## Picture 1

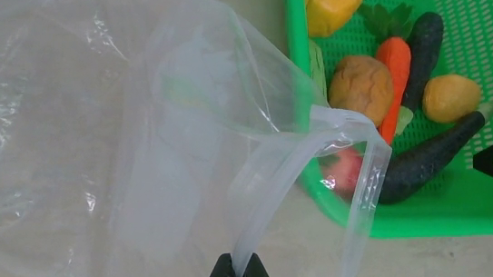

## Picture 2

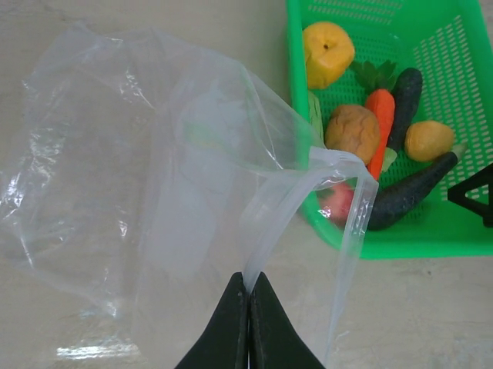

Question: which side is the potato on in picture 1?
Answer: Right

